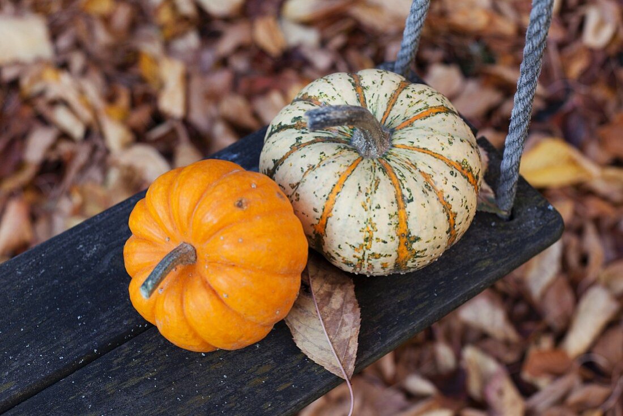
What's the straight distance from the orange pumpkin at [215, 255] over to the pumpkin stem at [362, 124]? Answer in cm.
Answer:
9.9
Along the viewing direction, how far away is the yellow leaf at [556, 165]? Answer in cm.
Answer:
72.6
Length of the straight line joining the white and green striped pumpkin at [375, 170] and the dried brown leaf at [330, 315]? Answer in cm.
Answer:
8.4
What's the camera's distance to the point at [588, 134]? Answer in cm.
Answer:
75.7
What is the depth value of the dried brown leaf at [330, 315]? Answer in cm.
Answer:
48.9
